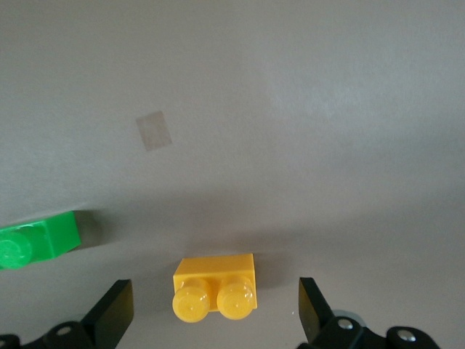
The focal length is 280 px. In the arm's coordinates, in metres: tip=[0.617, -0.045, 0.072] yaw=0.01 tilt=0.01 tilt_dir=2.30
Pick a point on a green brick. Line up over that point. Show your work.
Green brick: at (38, 240)
Where the gripper would land: (224, 241)
Error right in the picture ≈ -0.132 m
Error up in the picture ≈ 0.016 m
Picture right, in the arm's axes = (cos(yaw), sin(yaw)) = (cos(0.01), sin(0.01)) = (1.000, 0.010)
Picture up, in the arm's axes = (-sin(yaw), cos(yaw)) = (-0.010, 1.000)
Move = error right × picture right + error up × picture up = -0.132 × (1.000, 0.010) + 0.016 × (-0.010, 1.000) = (-0.132, 0.015) m
New position = tip + move = (0.617, -0.045) + (-0.132, 0.015) = (0.485, -0.030) m
Length of the move = √((-0.132)² + 0.015²) = 0.133 m
Lined up to begin with (within 0.02 m)? 0.133 ≥ 0.02, so no
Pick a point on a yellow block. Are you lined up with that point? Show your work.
Yellow block: at (215, 289)
Where the gripper would land: (224, 241)
Error right in the picture ≈ -0.005 m
Error up in the picture ≈ -0.027 m
Picture right, in the arm's axes = (cos(yaw), sin(yaw)) = (cos(0.01), sin(0.01)) = (1.000, 0.010)
Picture up, in the arm's axes = (-sin(yaw), cos(yaw)) = (-0.010, 1.000)
Move = error right × picture right + error up × picture up = -0.005 × (1.000, 0.010) + (-0.027) × (-0.010, 1.000) = (-0.005, -0.027) m
New position = tip + move = (0.617, -0.045) + (-0.005, -0.027) = (0.612, -0.072) m
Length of the move = √((-0.005)² + (-0.027)²) = 0.027 m
Lined up (within 0.02 m)? 0.027 ≥ 0.02, so no
